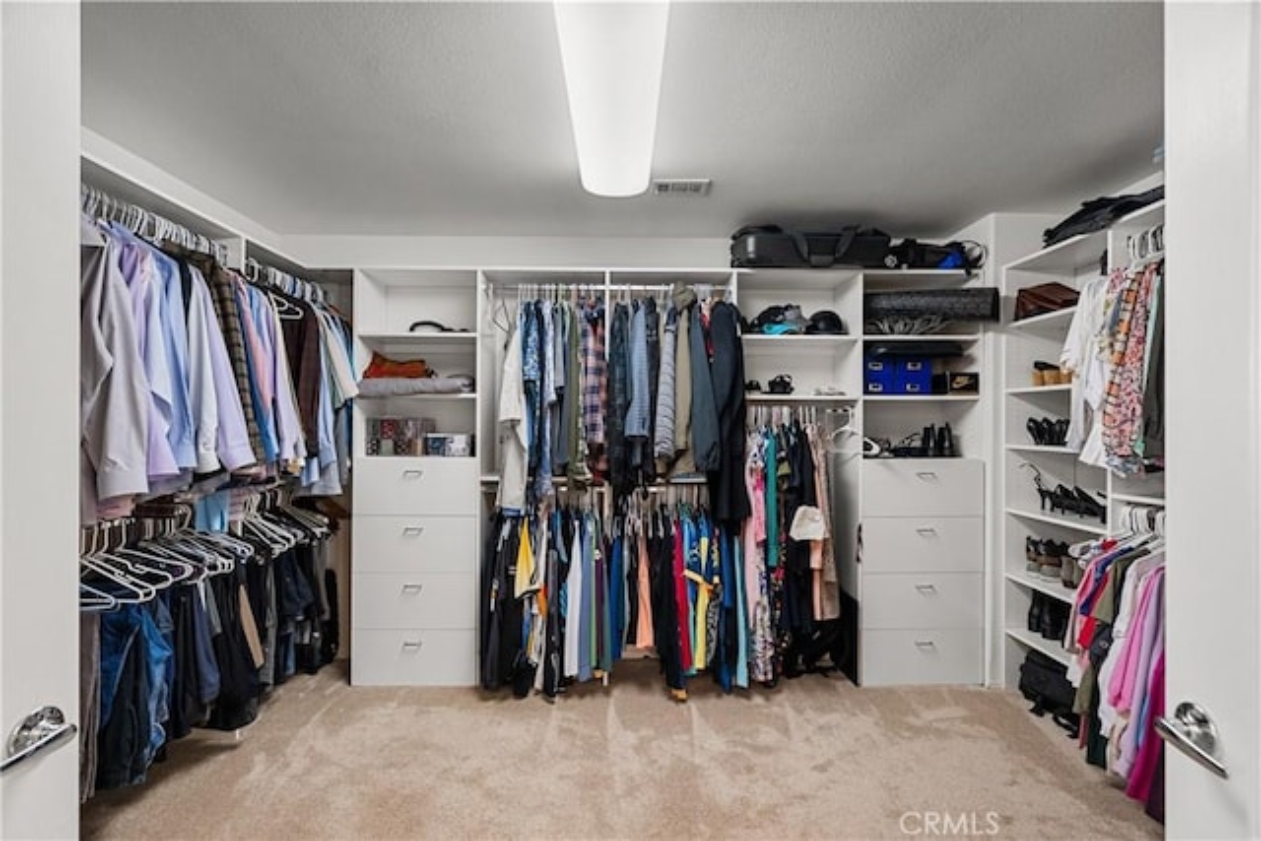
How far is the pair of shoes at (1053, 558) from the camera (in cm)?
252.3
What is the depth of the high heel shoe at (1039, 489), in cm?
260.2
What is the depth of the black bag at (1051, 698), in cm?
241.2
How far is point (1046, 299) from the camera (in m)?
2.516
